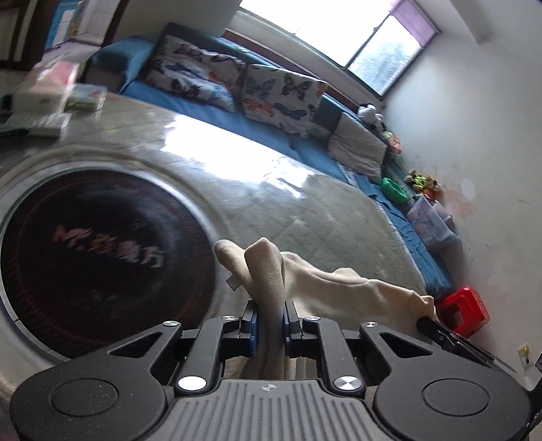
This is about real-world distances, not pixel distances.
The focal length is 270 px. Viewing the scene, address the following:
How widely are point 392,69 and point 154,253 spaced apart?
3.51m

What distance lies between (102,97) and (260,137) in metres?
1.27

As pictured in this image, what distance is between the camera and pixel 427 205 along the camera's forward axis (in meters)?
1.90

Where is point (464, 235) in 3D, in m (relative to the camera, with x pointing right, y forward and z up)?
(1.604, 1.777, -0.091)

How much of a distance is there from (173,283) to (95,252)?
0.266 ft

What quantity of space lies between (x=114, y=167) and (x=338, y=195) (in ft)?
1.52

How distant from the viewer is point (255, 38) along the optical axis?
2.11 metres

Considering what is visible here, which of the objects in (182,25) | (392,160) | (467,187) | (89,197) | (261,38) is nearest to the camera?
(89,197)

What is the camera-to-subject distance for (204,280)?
251 mm

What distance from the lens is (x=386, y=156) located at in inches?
95.51

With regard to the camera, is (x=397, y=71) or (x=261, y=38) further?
(x=397, y=71)

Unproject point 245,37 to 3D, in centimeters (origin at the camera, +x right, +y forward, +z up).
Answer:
(-21.3, 189.4, 159.3)

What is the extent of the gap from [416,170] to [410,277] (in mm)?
2258

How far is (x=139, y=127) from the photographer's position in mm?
368

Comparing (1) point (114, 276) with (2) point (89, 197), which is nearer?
(1) point (114, 276)

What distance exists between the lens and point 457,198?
190.4cm

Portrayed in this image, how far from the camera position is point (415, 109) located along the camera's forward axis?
2.50 metres

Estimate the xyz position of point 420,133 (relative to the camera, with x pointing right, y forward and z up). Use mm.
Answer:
(1577, 2389, 956)

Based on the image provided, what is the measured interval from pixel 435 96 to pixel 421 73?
46.3cm

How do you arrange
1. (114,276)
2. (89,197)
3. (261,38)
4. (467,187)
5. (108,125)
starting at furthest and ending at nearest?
1. (261,38)
2. (467,187)
3. (108,125)
4. (89,197)
5. (114,276)

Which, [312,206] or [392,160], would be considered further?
[392,160]

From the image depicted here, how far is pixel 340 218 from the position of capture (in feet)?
1.69

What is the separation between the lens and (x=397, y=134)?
266.0 centimetres
